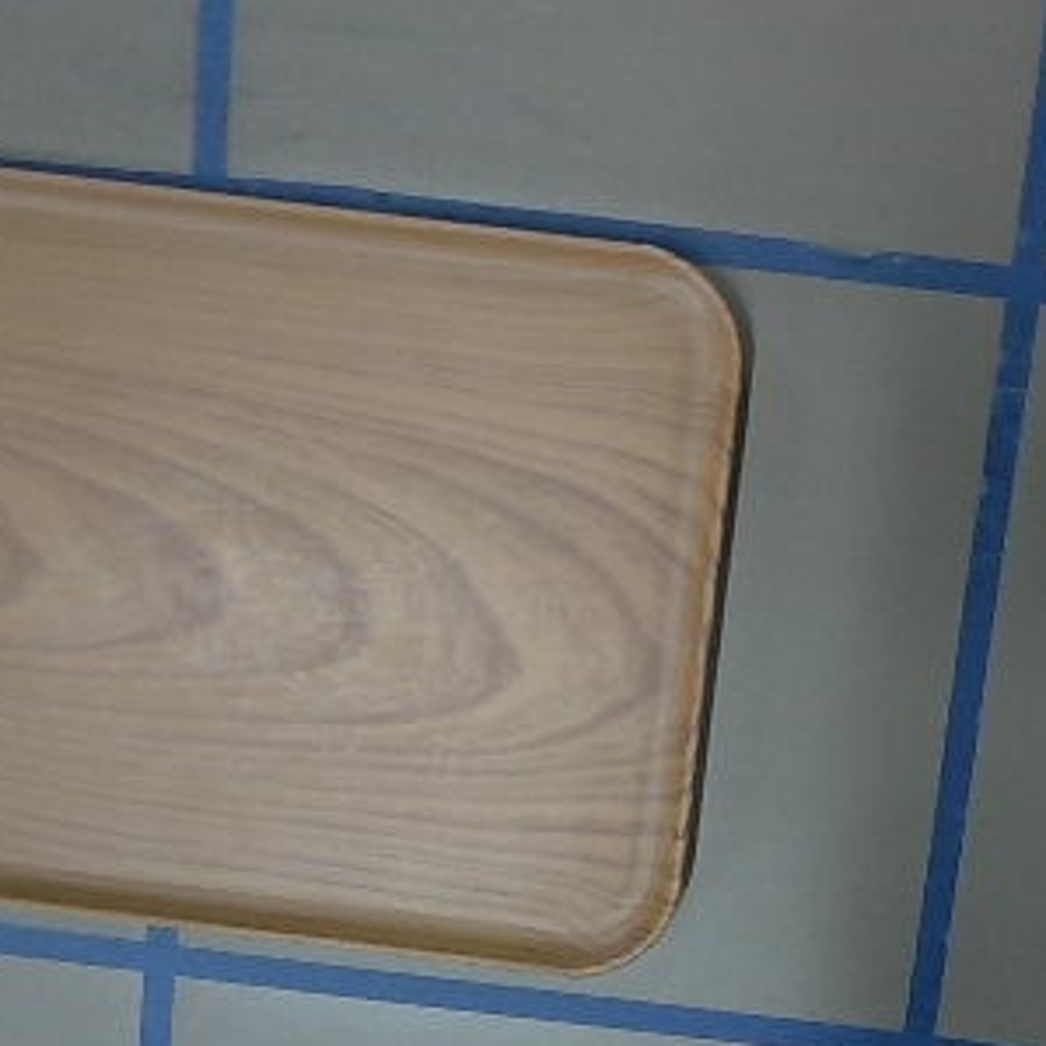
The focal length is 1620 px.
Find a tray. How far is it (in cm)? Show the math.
Pixel: (190, 557)
Opposite edges: (149, 913), (237, 202)
Span in pixels = √((237 - 149)² + (913 - 202)²) = 716 px
True span ≈ 22.4 cm
Distance = focal length × true span / span in pixels = 1620 × 22.4 / 716 = 50.7 cm
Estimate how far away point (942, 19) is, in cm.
47.2
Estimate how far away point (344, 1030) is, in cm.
52.3
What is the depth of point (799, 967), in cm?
51.7
